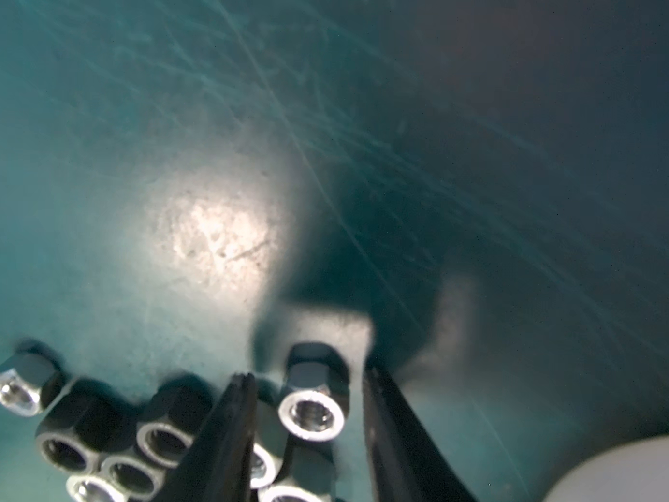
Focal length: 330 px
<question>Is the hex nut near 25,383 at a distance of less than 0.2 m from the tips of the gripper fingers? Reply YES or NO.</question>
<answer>YES</answer>
